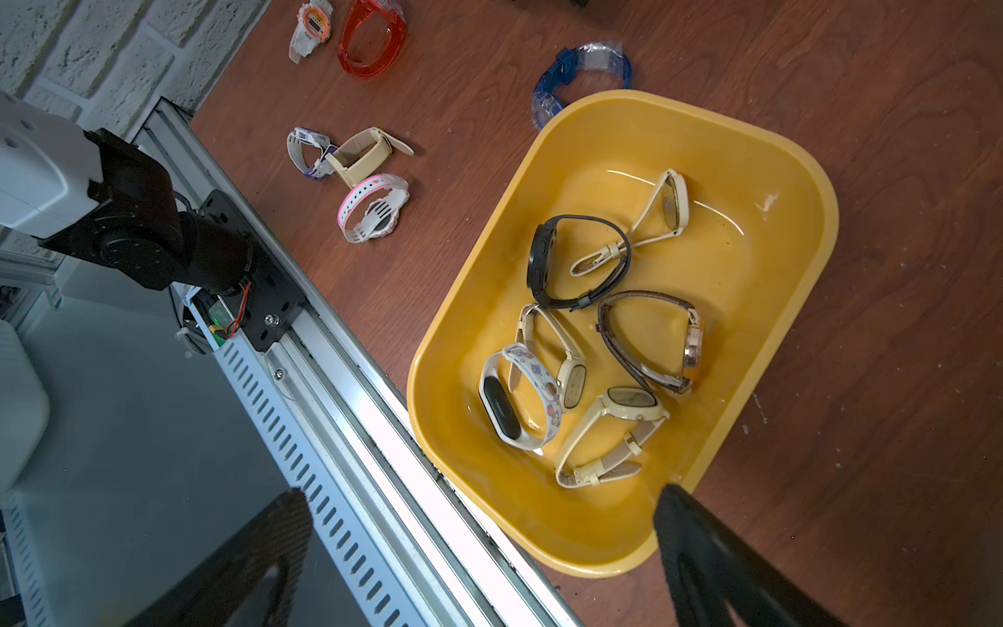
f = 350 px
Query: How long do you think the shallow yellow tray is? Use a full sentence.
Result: The physical length of the shallow yellow tray comes to roughly 0.242 meters.
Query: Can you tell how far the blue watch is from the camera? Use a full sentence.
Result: In this image, the depth of the blue watch is roughly 0.281 meters.
